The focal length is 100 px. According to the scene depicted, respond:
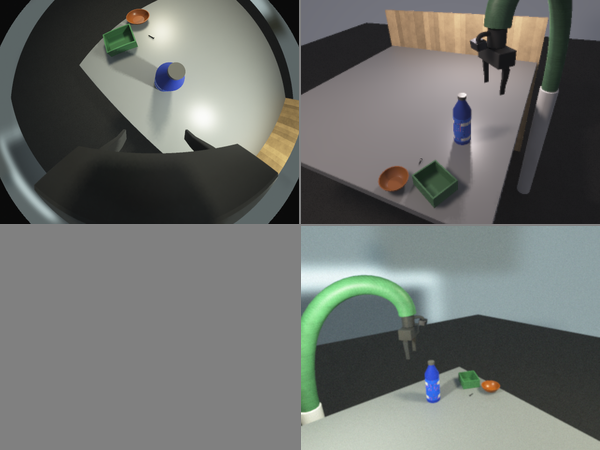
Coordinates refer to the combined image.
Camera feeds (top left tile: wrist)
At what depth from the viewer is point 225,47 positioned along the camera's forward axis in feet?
1.003

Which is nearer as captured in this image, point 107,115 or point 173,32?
point 173,32

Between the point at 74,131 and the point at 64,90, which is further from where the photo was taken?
the point at 74,131

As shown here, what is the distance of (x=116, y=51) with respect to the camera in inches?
11.99

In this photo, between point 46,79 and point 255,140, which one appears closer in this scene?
point 255,140

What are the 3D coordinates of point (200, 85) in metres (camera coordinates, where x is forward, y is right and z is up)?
(0.348, 0.195, 0.100)

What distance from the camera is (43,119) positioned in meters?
1.314

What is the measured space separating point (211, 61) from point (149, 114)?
341mm

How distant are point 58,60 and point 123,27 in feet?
5.878

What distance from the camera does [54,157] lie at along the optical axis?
4.918 ft

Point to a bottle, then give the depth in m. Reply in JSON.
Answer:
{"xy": [173, 73], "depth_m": 0.154}

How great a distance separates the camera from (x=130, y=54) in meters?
0.333

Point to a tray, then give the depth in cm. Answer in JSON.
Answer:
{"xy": [119, 40], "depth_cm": 31.9}

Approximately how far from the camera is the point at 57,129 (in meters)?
1.329

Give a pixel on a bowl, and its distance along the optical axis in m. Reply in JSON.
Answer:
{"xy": [138, 16], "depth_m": 0.292}

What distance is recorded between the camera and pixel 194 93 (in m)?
0.355

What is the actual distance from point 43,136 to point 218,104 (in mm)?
3067

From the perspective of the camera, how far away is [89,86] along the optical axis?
1.172 m

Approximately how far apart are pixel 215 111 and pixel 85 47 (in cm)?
167.3

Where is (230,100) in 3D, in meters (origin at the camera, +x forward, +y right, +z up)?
(0.352, 0.364, 0.053)
